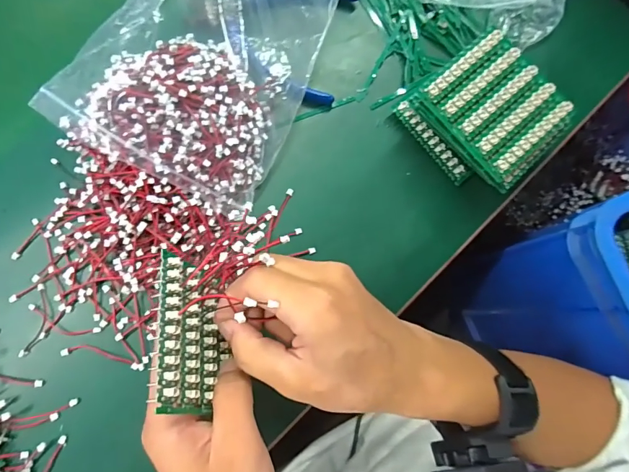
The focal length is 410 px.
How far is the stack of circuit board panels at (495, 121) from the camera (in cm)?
31.7
